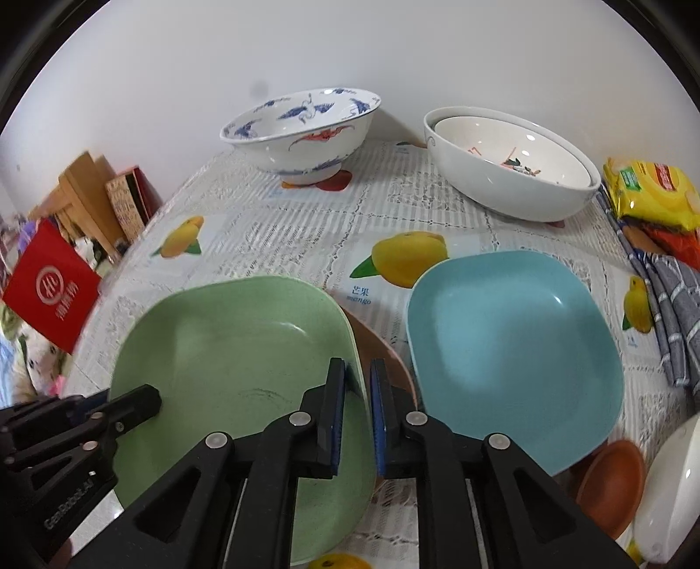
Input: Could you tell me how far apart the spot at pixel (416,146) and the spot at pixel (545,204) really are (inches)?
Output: Roughly 8 in.
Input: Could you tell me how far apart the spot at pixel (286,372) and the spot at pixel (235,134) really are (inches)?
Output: Roughly 11 in.
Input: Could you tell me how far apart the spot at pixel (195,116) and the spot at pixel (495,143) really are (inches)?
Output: Roughly 19 in.
